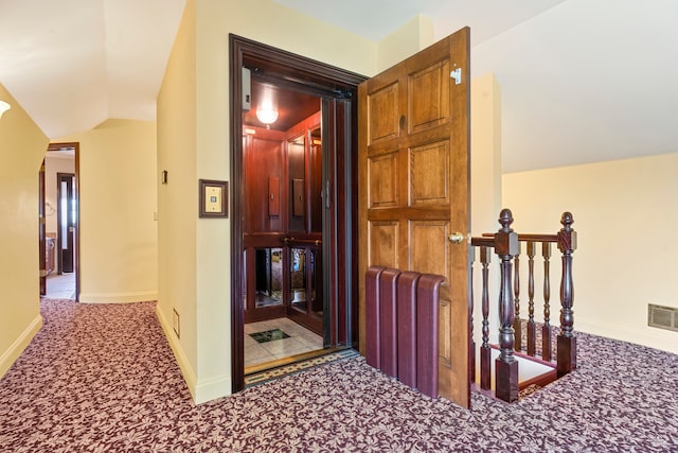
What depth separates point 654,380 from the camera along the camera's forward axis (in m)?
2.26

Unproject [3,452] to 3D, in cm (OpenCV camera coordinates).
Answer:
(-150, 101, 148)

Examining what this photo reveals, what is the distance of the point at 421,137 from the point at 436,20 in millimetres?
1028

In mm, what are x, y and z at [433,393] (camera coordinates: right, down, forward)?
(548, 962, 1906)

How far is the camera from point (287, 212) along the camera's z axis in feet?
13.0

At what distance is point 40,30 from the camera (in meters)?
1.95

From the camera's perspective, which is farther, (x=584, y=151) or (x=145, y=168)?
(x=145, y=168)

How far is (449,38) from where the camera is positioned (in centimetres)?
187

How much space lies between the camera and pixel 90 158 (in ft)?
14.5

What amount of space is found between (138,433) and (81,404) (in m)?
0.57

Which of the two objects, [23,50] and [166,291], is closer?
[23,50]

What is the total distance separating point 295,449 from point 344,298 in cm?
134

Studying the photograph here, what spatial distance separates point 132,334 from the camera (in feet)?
10.3

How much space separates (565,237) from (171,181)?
3.06 metres

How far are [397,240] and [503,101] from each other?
1.98 m

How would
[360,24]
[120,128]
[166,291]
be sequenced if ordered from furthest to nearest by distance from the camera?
[120,128] → [166,291] → [360,24]

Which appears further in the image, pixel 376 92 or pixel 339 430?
pixel 376 92

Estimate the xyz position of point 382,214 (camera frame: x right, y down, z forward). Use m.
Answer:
(0.31, -0.08, 2.33)

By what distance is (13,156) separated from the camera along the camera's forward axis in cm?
263

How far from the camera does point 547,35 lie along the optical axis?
2387mm

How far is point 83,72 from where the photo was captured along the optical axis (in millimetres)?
2729

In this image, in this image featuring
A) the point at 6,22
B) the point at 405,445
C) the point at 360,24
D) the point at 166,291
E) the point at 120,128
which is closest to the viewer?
the point at 405,445

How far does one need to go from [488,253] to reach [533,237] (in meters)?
0.54
